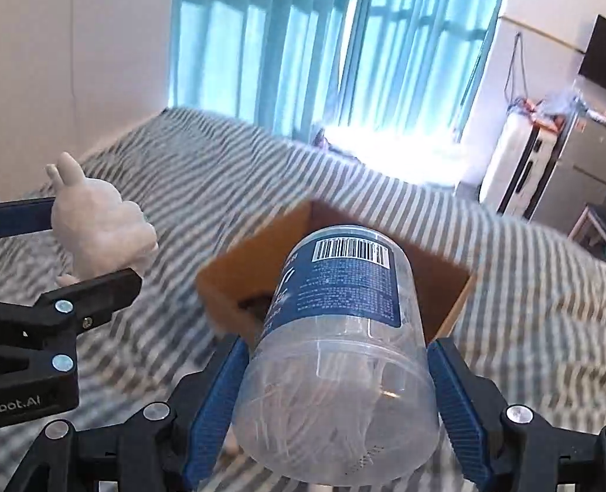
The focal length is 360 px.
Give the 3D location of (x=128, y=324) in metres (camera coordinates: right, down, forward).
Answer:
(-0.200, 0.088, 0.373)

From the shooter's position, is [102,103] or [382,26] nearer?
[102,103]

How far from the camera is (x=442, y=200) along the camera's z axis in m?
0.63

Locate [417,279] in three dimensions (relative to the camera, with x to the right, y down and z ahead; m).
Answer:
(0.131, 0.039, 0.399)

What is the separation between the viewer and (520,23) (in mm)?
1587

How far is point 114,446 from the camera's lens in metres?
0.07

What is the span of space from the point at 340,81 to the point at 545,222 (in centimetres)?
162.5

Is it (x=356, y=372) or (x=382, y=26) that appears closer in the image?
(x=356, y=372)

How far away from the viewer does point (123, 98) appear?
821 mm

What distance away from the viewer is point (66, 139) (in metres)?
0.70

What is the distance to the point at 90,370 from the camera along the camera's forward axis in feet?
1.02

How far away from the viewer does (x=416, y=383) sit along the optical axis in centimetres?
9.0

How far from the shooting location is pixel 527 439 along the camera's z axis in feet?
0.19

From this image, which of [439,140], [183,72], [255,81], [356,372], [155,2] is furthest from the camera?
[439,140]

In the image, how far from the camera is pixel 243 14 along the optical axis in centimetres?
115.4

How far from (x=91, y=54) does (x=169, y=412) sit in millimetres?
900

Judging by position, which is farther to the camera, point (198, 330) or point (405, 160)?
point (405, 160)

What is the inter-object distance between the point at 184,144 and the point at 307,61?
135.0 centimetres

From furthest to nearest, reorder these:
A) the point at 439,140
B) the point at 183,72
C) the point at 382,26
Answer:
1. the point at 382,26
2. the point at 439,140
3. the point at 183,72

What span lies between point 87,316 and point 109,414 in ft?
0.73

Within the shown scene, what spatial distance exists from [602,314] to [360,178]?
48.9 centimetres

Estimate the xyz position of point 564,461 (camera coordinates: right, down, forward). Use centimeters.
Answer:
(5.6, 4.8, 5.3)

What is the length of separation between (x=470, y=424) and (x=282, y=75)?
5.906ft
